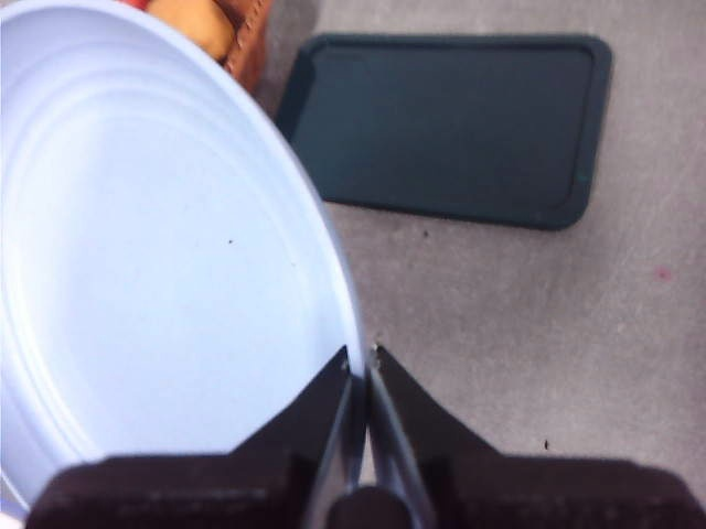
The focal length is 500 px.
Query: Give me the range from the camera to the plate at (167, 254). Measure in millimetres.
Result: roughly 169 mm
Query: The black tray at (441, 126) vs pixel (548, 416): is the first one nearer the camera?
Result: no
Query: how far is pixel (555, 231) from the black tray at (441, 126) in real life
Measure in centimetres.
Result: roughly 12.6 cm
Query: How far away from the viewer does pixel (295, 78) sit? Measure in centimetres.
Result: roughly 46.9 cm
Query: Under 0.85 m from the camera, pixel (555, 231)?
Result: yes
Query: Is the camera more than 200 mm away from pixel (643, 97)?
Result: yes
